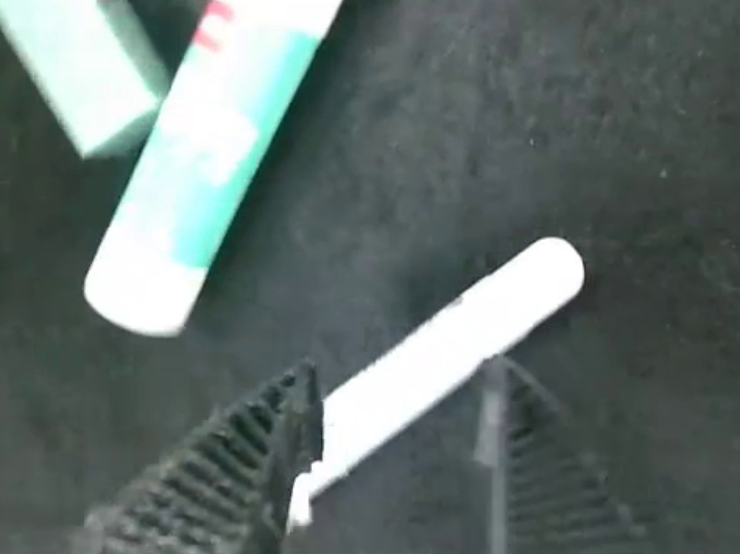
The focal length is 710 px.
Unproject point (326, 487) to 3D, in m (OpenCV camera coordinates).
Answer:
(-0.010, 0.047, 0.156)

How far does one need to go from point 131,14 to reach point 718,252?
123 millimetres

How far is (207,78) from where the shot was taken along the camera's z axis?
0.410 feet

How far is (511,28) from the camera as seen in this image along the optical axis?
13.3 centimetres

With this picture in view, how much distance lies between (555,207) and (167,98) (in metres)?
0.076

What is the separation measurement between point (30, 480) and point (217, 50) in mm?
113

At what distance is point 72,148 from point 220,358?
0.180ft

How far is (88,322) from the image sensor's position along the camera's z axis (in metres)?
0.159

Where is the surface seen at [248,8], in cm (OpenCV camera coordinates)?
(-2.0, -4.5, 12.1)

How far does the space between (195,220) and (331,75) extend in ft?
0.128

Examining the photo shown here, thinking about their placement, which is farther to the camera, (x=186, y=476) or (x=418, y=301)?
(x=418, y=301)

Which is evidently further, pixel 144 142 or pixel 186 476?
pixel 144 142

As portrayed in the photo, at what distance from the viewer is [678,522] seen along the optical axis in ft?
0.474

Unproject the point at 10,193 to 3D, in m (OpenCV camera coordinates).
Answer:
(-0.079, -0.018, 0.157)

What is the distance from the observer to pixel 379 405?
0.458 feet

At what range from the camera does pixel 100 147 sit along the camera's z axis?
0.441 ft

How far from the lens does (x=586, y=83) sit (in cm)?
13.3

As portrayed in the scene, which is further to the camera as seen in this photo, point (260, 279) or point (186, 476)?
point (260, 279)

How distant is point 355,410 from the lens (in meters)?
0.141

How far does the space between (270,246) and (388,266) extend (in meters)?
0.025

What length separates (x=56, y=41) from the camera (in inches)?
5.07
